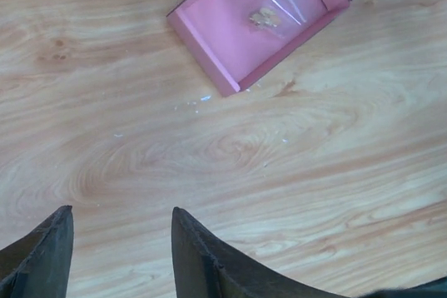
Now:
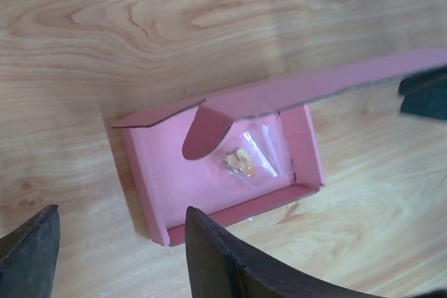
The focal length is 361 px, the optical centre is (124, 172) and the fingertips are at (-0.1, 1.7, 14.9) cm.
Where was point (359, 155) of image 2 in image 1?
[360, 43]
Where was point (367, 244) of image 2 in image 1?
[365, 126]
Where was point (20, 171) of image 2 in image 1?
[55, 32]
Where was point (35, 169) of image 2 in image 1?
[66, 31]
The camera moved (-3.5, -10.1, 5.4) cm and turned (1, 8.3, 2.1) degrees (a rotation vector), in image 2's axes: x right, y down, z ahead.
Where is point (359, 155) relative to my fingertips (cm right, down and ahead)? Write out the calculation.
Same point in image 1: (360, 43)
Lens distortion: small
Corrected for the turn = (360, 43) rotated by (-1, -8.3, -2.1) degrees = (286, 53)
Disparity in y = 53 - 155 = -102 px
Pixels from centre = 53 - 172 = -119 px
Depth = (focal length * move down - pixels from centre * move ahead) / disparity = (361 * (-10.1) - (-119) * 5.4) / (-102) = (-3646.1 - (-642.6)) / (-102) = -3003.5 / (-102) = 29.4 cm
Right of the camera ≈ 19.3 cm
Down from the camera ≈ -1.4 cm
Offset = (right, down, depth) - fingertips = (19.3, -1.4, 29.4) - (-0.1, 1.7, 14.9) = (19.4, -3.1, 14.5) cm
Would closing now pinch that exact spot? no
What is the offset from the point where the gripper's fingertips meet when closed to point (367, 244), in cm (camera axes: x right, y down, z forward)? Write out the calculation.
Same point in image 1: (365, 126)
Lens distortion: small
Corrected for the turn = (365, 126) rotated by (-1, -8.3, -2.1) degrees = (294, 129)
Disparity in y = 129 - 244 = -115 px
Pixels from centre = 129 - 172 = -43 px
Depth = (focal length * move down - pixels from centre * move ahead) / disparity = (361 * (-10.1) - (-43) * 5.4) / (-115) = (-3646.1 - (-232.2)) / (-115) = -3413.9 / (-115) = 29.7 cm
Right of the camera ≈ 20.2 cm
Down from the camera ≈ 6.0 cm
Offset = (right, down, depth) - fingertips = (20.2, 6.0, 29.7) - (-0.1, 1.7, 14.9) = (20.3, 4.3, 14.8) cm
Would closing now pinch that exact spot? no
